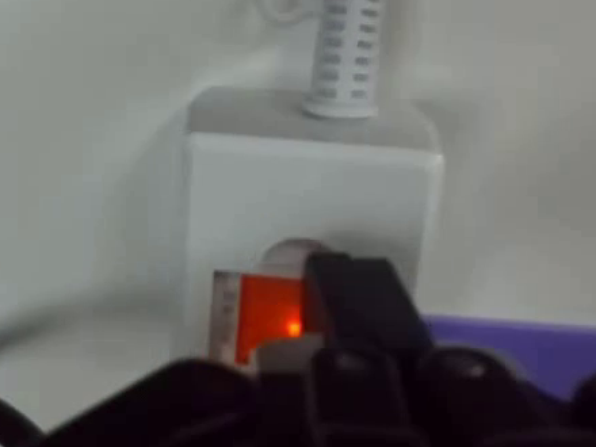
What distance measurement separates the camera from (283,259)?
0.616 ft

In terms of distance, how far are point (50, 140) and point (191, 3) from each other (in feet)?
0.144

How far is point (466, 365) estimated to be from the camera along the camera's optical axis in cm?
13.2

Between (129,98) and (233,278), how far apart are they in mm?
52

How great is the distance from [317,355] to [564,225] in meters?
0.115

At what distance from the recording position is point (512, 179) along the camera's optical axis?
0.744 feet

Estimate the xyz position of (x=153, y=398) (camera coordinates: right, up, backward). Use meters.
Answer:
(-0.017, -0.021, -0.116)

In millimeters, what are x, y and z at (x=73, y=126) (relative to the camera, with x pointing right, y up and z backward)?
(-50, 22, -216)

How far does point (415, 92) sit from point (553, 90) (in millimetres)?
29

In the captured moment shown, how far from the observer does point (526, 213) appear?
230mm

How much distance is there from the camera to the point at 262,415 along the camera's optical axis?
0.125 metres

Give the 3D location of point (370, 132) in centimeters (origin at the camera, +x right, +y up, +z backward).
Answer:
(1.3, 1.7, -18.8)

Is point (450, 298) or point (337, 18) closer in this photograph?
point (337, 18)

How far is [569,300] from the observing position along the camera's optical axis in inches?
9.36

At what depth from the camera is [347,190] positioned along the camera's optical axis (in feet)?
0.602

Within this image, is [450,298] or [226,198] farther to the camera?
[450,298]

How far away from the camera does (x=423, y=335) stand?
14.3cm

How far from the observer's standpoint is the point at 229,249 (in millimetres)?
187

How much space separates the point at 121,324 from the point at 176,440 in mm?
128

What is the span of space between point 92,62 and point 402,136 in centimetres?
7.0

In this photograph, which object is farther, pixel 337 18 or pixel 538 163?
pixel 538 163
